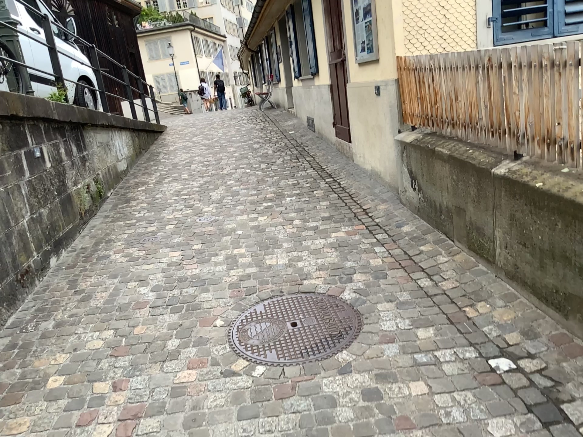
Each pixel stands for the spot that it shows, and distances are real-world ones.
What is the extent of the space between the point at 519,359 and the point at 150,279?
2.41 meters

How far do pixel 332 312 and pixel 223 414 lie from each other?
963 mm

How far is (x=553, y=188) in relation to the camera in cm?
226

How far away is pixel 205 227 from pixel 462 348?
2.72 m

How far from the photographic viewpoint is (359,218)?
423 centimetres

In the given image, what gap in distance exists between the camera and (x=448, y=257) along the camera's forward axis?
3.24 m

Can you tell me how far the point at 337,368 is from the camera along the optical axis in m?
2.29

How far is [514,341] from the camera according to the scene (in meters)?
2.33

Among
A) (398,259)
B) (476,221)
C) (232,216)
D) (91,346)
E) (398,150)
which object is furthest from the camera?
(232,216)

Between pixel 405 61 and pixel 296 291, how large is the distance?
2.00m

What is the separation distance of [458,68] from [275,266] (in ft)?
5.83

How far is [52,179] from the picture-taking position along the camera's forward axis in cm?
426

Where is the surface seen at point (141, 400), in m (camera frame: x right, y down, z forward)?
(-0.66, 0.82, 2.20)

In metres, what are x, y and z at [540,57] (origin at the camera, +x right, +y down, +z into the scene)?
(1.16, -0.74, 2.23)

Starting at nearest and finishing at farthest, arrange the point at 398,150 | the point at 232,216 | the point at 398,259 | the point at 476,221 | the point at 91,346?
the point at 91,346 → the point at 476,221 → the point at 398,259 → the point at 398,150 → the point at 232,216

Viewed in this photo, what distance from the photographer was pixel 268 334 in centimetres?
264

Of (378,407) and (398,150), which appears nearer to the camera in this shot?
(378,407)

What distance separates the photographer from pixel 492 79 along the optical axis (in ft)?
8.68

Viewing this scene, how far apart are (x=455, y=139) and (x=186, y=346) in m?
2.13

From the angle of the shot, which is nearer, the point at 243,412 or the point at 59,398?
the point at 243,412

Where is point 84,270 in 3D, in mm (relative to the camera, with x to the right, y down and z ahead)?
(-1571, 405, 3771)

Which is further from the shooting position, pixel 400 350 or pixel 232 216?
pixel 232 216

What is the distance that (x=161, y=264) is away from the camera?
147 inches
